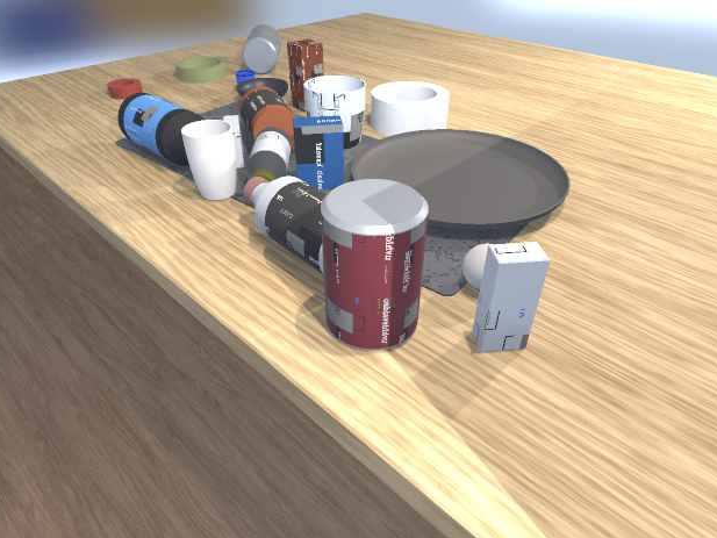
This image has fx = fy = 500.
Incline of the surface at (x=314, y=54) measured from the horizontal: 90 degrees
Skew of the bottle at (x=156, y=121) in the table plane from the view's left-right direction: 42 degrees
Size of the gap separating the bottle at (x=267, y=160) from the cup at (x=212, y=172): 1 cm
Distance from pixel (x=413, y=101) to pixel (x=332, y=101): 13 cm
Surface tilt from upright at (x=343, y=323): 0 degrees
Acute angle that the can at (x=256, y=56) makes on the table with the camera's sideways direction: 86 degrees
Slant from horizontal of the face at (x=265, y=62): 90 degrees
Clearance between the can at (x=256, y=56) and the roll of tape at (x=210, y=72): 3 cm
